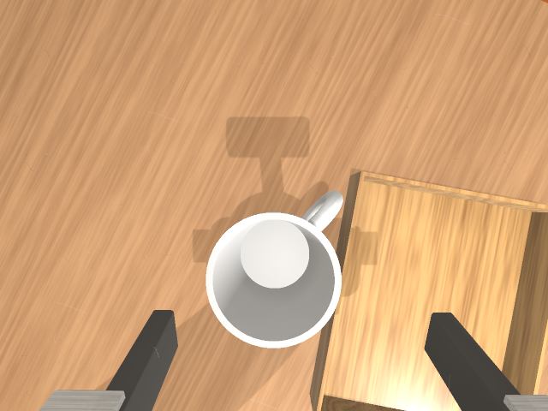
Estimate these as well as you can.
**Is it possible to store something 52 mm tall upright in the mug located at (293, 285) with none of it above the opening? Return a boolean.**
true

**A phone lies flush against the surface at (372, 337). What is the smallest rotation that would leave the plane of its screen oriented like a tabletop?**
0 deg

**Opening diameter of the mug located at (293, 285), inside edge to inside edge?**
66 mm

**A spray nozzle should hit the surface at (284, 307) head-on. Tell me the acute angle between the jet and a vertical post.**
87 deg

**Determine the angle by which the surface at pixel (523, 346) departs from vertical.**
0 deg

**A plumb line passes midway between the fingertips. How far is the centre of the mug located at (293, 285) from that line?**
13 mm

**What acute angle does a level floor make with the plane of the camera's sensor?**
1 deg

